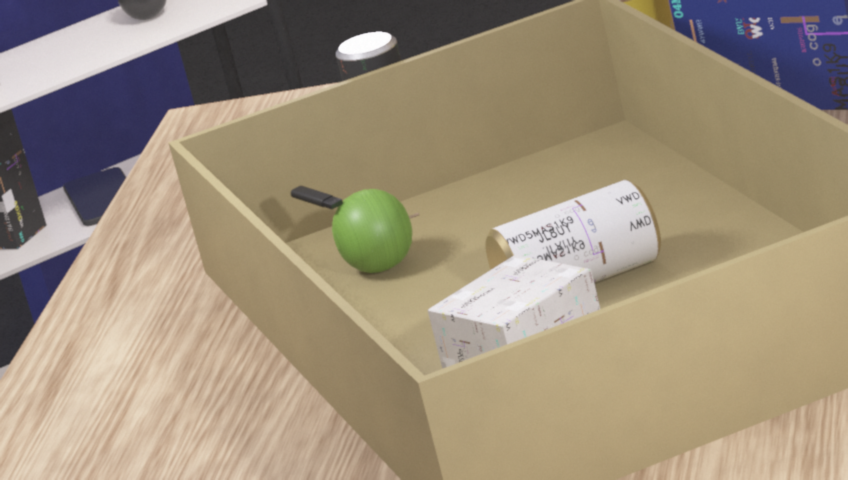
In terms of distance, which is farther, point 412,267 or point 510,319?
point 412,267

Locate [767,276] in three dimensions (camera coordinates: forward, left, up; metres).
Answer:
(2.065, -0.232, -0.025)

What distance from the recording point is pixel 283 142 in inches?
100.79

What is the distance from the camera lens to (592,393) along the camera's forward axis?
204.4 centimetres

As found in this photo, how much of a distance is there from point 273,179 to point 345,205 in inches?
4.93

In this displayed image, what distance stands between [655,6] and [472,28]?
2988mm

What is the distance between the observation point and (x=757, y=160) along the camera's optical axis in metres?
2.403

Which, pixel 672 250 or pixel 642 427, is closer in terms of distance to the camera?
pixel 642 427

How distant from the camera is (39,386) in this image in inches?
96.00

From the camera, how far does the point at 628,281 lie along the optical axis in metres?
2.354

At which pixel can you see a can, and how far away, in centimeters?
[585,233], 232.8 centimeters

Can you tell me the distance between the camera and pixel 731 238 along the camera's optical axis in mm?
2384

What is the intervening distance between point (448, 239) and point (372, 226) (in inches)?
3.66

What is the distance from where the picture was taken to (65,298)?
2.596 m

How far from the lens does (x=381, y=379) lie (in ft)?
6.868

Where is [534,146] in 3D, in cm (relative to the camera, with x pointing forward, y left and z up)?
(264.3, -9.5, 8.1)

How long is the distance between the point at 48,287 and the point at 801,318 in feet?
7.543

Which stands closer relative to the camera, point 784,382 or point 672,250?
point 784,382
